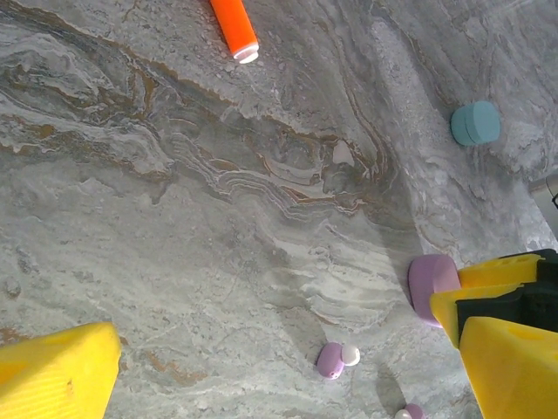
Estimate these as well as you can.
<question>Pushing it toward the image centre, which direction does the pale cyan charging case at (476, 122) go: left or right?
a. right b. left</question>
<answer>b</answer>
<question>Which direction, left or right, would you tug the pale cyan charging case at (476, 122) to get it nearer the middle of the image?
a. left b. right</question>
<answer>a</answer>
